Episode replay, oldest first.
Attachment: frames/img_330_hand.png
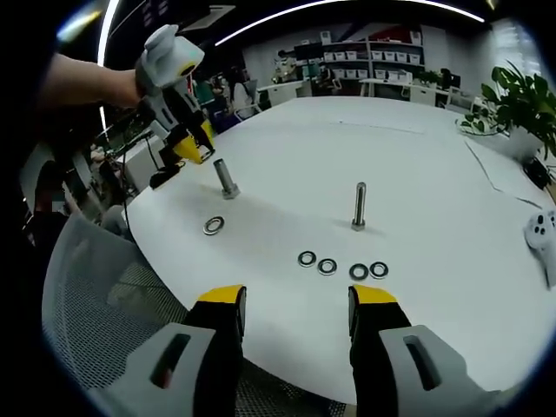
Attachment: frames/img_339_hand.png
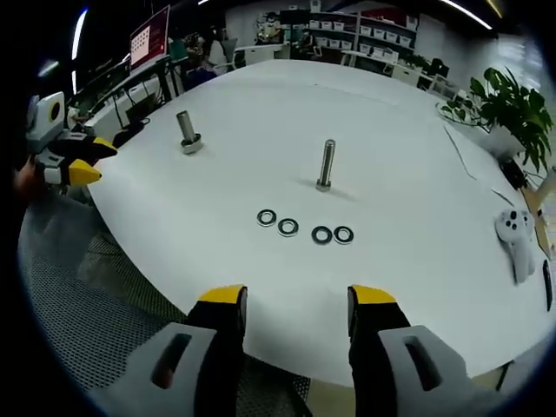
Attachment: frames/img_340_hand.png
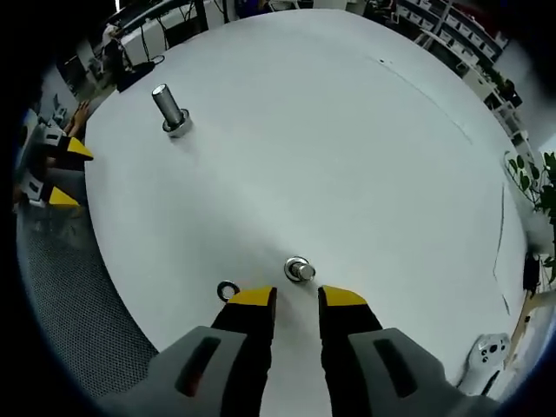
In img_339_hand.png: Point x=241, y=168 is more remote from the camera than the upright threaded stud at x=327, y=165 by 2 inches.
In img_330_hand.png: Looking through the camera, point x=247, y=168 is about 15 inches away.
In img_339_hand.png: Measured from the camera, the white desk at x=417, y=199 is 8 inches away.
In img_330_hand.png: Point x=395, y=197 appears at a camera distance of 9 inches.
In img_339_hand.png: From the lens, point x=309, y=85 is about 18 inches away.
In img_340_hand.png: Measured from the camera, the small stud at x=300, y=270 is 5 inches away.
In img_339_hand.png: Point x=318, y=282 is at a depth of 6 inches.
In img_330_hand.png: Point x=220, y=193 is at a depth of 13 inches.
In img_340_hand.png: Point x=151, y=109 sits 8 inches from the camera.
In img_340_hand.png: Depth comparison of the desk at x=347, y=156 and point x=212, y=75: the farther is point x=212, y=75.
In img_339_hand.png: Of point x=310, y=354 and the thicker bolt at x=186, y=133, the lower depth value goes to point x=310, y=354.
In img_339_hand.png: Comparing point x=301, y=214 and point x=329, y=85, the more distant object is point x=329, y=85.
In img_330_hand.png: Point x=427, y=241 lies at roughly 7 inches from the camera.
